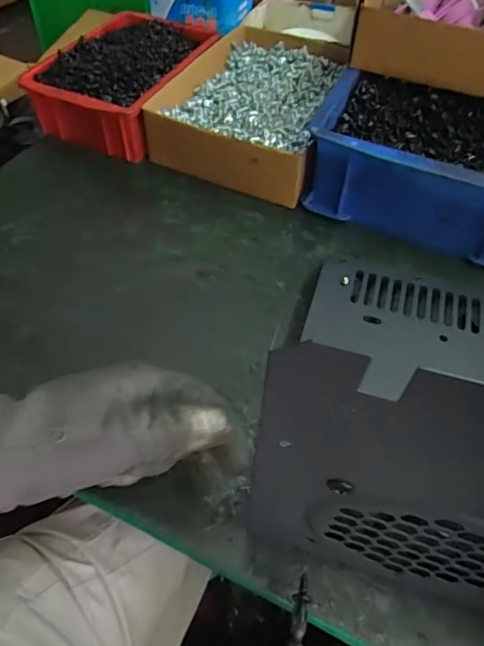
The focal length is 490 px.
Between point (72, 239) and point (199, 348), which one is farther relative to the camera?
point (72, 239)

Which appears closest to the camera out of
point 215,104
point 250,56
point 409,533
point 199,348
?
point 409,533

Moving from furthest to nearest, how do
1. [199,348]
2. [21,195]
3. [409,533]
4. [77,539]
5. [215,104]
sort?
[215,104]
[21,195]
[77,539]
[199,348]
[409,533]

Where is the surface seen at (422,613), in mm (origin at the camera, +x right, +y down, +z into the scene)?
(97, 156, 264)

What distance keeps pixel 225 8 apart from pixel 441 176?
355 millimetres

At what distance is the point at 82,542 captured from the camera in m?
0.411

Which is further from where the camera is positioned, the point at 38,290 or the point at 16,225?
the point at 16,225

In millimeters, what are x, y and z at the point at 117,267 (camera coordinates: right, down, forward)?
(-103, -46, 408)

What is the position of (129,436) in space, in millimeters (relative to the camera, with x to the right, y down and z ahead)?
(-51, 51, 222)

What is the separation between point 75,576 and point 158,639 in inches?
3.56

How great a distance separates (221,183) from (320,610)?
1.181ft

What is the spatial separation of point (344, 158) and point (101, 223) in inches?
8.57

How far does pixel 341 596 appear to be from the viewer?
0.868 ft

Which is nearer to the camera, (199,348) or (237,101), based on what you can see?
(199,348)

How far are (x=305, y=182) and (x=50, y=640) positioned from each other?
415 millimetres

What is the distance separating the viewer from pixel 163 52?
19.66 inches

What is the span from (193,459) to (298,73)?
0.455m

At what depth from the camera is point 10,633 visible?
1.159ft

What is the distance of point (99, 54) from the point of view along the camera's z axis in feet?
1.616

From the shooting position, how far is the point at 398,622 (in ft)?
0.857

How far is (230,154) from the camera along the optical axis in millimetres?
441

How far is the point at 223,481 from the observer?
299mm

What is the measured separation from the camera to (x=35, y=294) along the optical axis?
383 millimetres
